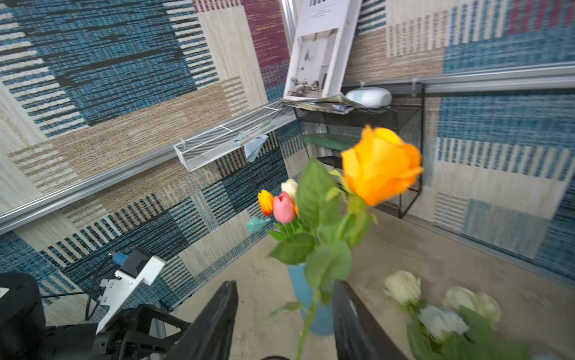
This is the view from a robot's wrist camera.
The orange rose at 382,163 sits 12 cm from the gripper's fingertips.
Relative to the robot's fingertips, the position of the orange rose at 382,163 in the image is higher.
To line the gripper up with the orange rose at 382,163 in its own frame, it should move 8 cm right and 3 cm up.
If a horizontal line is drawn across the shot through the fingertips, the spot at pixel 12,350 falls below it.
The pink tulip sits 22 cm from the gripper's fingertips.
